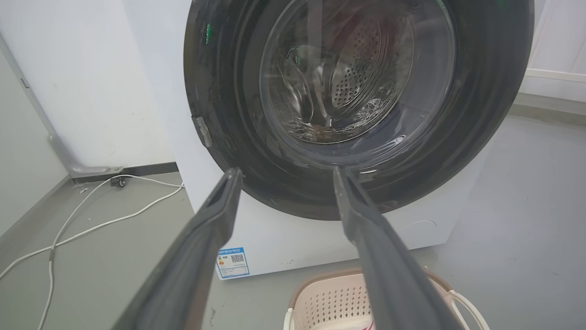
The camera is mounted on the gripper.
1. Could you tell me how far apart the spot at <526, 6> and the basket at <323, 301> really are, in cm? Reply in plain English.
Straight-line distance, the spot at <526, 6> to the basket at <323, 301>: 60 cm.
